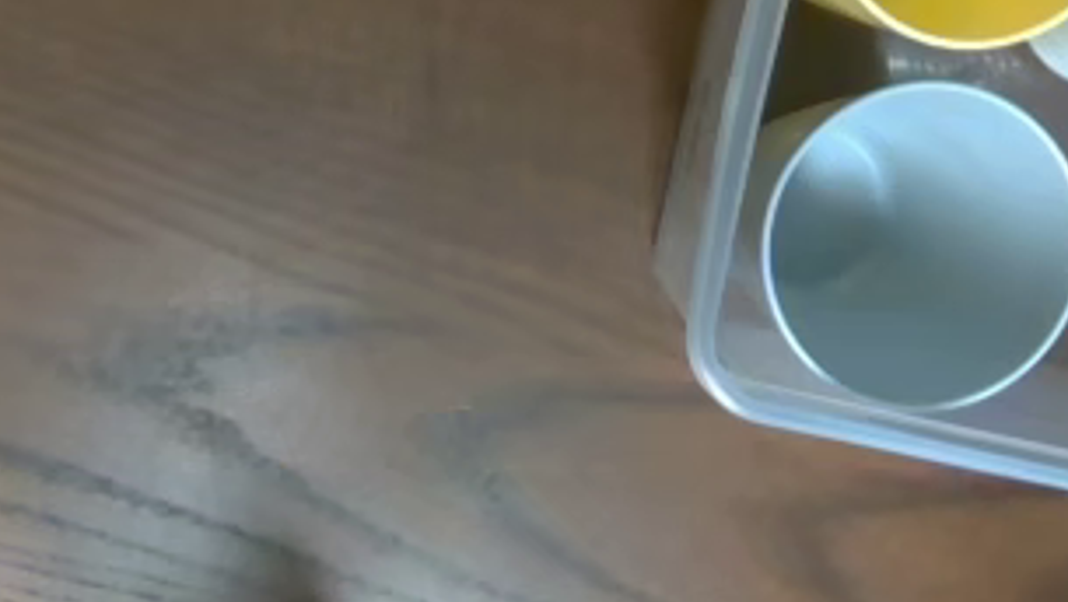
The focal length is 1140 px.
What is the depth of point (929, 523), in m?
0.361
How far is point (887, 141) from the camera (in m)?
0.322
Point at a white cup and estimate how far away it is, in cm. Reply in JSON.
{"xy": [912, 232], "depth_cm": 32.5}
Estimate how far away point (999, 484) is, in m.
0.362
